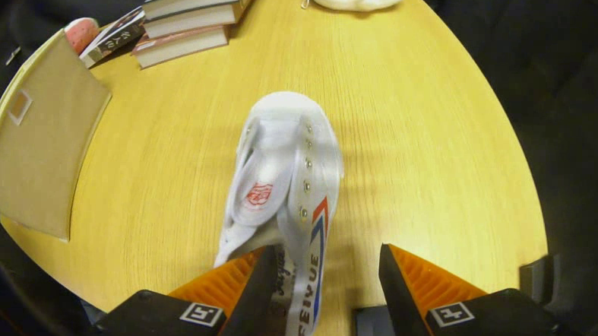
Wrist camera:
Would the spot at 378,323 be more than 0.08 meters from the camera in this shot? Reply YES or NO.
YES.
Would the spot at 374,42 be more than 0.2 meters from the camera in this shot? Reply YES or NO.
YES.
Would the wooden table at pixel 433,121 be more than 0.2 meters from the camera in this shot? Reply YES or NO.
YES.
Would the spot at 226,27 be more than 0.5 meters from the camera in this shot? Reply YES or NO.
NO.
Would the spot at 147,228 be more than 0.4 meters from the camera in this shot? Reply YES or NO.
NO.
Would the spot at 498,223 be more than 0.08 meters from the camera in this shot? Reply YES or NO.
YES.
